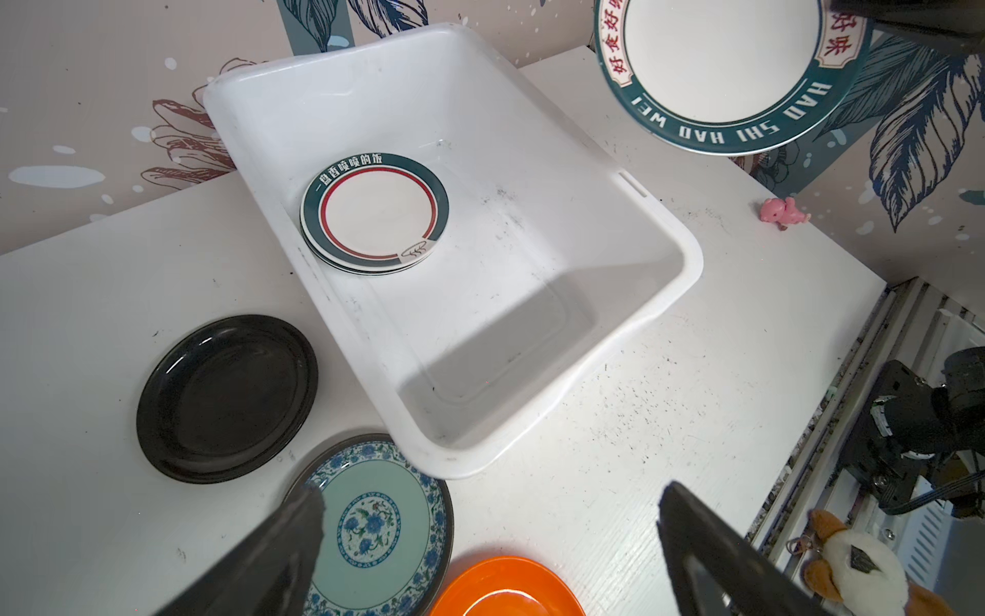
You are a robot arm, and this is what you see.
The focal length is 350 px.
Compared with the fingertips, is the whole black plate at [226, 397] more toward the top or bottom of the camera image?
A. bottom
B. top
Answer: B
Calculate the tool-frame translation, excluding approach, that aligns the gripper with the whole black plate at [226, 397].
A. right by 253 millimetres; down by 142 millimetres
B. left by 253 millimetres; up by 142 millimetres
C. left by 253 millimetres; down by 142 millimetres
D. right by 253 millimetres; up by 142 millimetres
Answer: C
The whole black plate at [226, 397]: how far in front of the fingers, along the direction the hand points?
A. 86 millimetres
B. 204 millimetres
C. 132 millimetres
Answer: B
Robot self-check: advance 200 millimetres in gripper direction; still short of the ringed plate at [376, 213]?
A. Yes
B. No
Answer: A
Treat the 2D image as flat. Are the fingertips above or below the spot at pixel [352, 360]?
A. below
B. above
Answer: A
